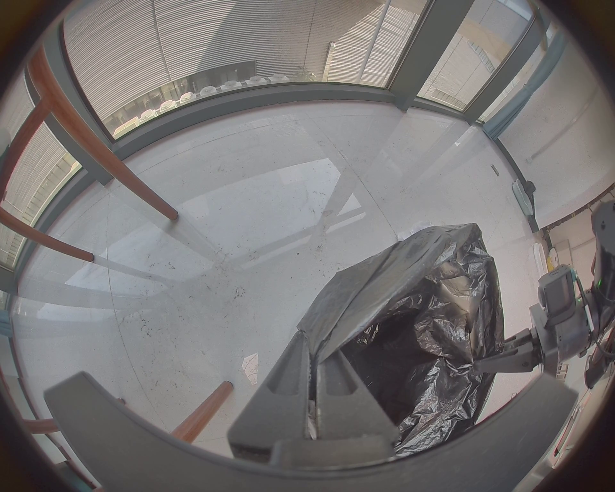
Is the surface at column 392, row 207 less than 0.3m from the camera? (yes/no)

No

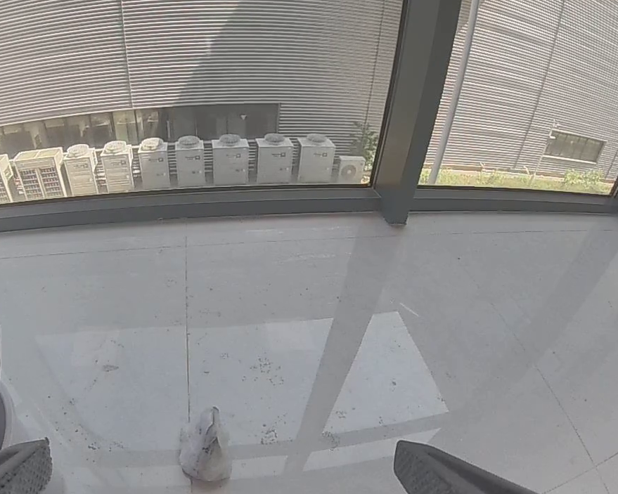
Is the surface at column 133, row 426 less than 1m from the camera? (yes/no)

Yes

